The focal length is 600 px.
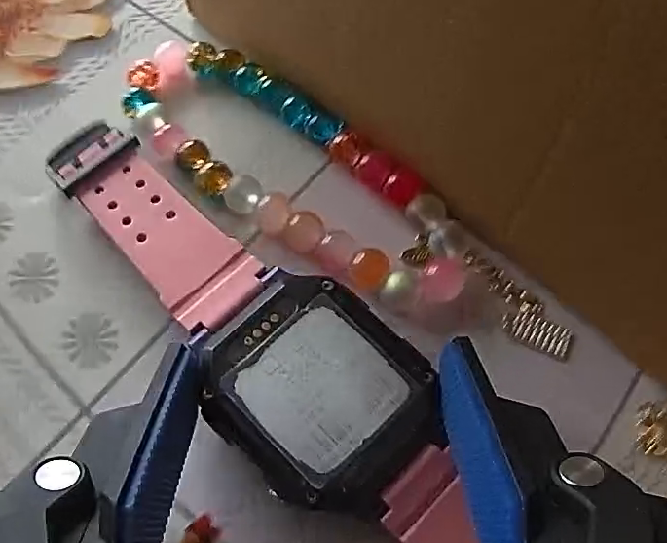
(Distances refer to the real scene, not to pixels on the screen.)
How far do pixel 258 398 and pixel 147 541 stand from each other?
41 millimetres

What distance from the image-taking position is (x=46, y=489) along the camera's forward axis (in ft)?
0.23

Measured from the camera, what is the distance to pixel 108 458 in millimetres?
81

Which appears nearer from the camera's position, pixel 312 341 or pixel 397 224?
pixel 312 341

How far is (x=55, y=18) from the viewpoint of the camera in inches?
6.82

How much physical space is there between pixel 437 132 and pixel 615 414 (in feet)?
0.25

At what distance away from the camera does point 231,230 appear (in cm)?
14.4

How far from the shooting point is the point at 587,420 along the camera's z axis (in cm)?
12.4

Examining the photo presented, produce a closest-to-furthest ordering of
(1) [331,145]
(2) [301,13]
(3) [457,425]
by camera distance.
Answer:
(3) [457,425] → (2) [301,13] → (1) [331,145]

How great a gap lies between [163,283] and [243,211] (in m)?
0.03

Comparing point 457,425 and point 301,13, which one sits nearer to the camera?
point 457,425

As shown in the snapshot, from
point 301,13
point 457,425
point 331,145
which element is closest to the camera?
point 457,425

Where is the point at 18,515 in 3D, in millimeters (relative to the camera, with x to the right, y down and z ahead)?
(-40, 32, 64)

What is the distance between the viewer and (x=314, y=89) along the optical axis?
0.482ft

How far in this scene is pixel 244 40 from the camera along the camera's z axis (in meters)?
0.15

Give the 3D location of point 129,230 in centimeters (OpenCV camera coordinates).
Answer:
(-4.8, -0.9, 13.6)

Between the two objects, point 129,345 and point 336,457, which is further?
point 129,345

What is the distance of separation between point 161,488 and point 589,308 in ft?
0.32

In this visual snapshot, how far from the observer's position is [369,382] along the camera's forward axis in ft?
0.37

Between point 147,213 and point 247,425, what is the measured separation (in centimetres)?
5.9

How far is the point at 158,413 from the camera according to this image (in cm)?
9.3

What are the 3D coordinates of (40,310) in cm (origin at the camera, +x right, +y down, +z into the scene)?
(-7.1, 1.1, 13.3)
